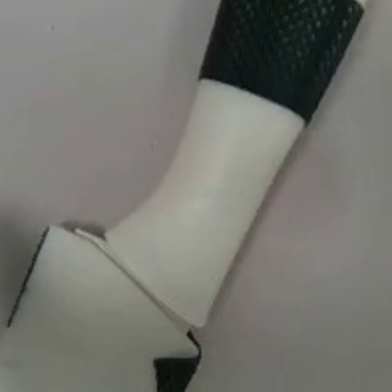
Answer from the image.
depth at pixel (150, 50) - 15.4 cm
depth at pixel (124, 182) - 15.3 cm
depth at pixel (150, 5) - 15.3 cm
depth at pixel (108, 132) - 15.4 cm
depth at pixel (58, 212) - 15.3 cm
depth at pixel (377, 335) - 15.4 cm
